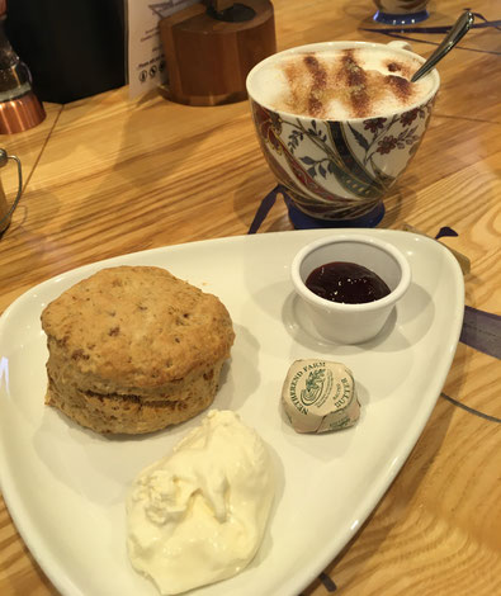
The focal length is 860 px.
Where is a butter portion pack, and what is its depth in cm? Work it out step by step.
Location: (320, 396)
Edge pixels: (286, 377), (358, 417)
Apparent size = √((358 - 286)² + (417 - 377)²) = 82 px
Physical size ≈ 3.6 cm
Distance from the camera = focal length × physical size / apparent size = 860 × 3.6 / 82 = 37.8 cm
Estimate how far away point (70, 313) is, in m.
0.39
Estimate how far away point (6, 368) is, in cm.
40.8
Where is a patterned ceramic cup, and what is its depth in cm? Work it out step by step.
Location: (339, 146)
Edge pixels: (268, 161), (425, 128)
Apparent size = √((425 - 268)² + (161 - 128)²) = 160 px
Physical size ≈ 8.2 cm
Distance from the camera = focal length × physical size / apparent size = 860 × 8.2 / 160 = 44.1 cm
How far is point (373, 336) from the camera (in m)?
0.41
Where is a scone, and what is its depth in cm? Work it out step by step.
Location: (133, 350)
Edge pixels: (47, 363), (232, 332)
Apparent size = √((232 - 47)² + (363 - 332)²) = 188 px
Physical size ≈ 8.3 cm
Distance from the camera = focal length × physical size / apparent size = 860 × 8.3 / 188 = 38.0 cm
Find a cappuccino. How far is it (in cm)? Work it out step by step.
Location: (340, 83)
Edge pixels: (250, 83), (434, 83)
Apparent size = 434 - 250 = 184 px
Physical size ≈ 9.7 cm
Distance from the camera = focal length × physical size / apparent size = 860 × 9.7 / 184 = 45.3 cm
